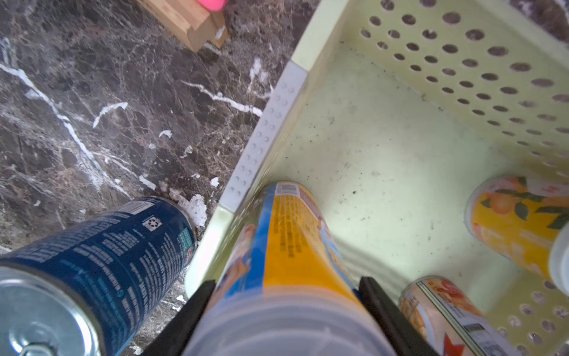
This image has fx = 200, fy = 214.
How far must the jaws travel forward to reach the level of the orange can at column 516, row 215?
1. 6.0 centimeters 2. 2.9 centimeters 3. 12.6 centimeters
1

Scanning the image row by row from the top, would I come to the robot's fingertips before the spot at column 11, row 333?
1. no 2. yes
2

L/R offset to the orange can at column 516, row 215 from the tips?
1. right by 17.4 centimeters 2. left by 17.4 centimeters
1

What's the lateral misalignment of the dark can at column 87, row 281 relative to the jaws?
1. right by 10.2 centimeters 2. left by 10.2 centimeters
2

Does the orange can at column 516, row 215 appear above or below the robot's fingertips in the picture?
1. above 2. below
1

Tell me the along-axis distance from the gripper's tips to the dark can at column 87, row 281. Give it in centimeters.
0.7 centimeters.

